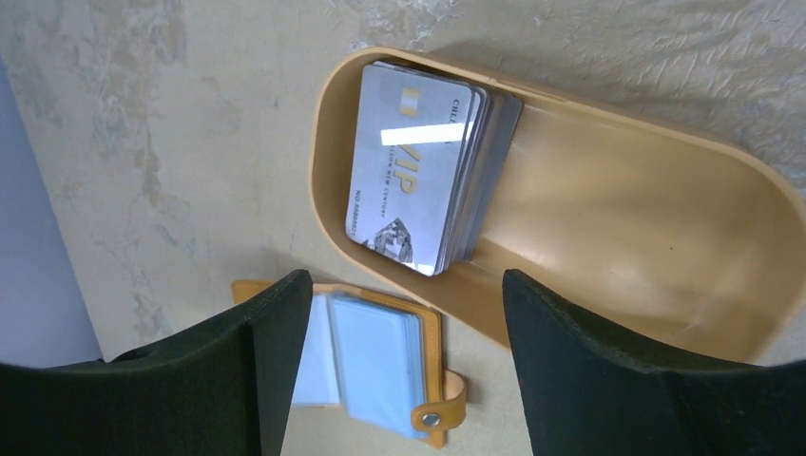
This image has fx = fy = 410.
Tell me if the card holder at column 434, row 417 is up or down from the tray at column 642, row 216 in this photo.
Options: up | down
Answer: down
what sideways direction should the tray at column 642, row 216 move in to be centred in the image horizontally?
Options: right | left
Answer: left
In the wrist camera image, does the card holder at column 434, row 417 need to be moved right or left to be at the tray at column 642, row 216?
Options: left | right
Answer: right
